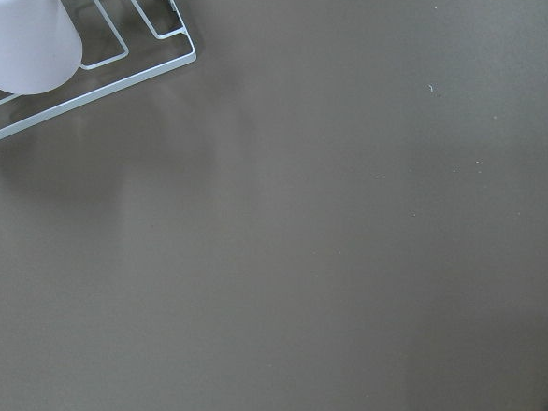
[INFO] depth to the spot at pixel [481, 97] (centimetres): 42.6
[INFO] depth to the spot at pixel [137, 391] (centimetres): 37.4
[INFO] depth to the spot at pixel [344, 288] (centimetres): 39.4
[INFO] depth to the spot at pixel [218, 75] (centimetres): 41.6
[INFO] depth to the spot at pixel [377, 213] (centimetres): 40.5
